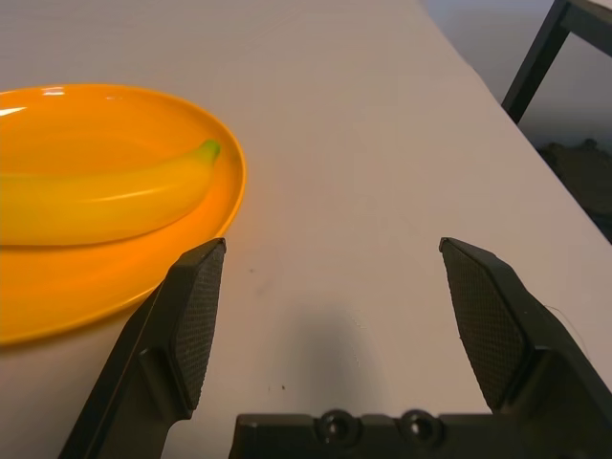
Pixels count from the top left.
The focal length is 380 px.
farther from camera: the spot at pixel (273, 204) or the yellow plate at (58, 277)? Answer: the spot at pixel (273, 204)
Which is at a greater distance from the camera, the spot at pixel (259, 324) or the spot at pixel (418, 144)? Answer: the spot at pixel (418, 144)
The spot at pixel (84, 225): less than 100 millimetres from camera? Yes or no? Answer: no
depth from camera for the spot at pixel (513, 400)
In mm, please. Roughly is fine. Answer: ~83 millimetres
